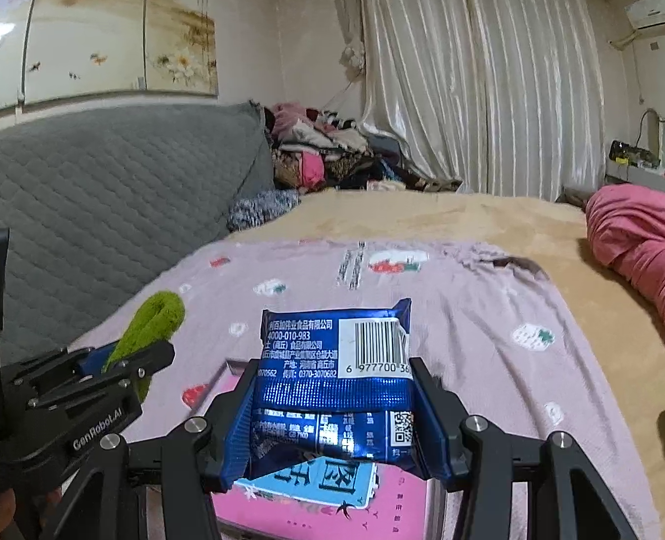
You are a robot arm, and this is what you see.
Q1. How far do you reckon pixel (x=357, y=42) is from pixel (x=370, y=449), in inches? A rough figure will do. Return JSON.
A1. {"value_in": 110}

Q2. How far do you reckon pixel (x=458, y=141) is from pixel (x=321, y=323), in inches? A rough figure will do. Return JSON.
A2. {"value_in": 101}

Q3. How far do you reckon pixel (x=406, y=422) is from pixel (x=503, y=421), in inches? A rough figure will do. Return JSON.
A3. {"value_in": 12}

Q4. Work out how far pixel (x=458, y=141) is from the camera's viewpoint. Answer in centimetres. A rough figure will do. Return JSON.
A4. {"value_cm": 219}

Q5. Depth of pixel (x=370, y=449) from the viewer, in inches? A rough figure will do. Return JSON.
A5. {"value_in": 3}

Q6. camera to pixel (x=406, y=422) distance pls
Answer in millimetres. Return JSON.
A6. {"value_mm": 84}

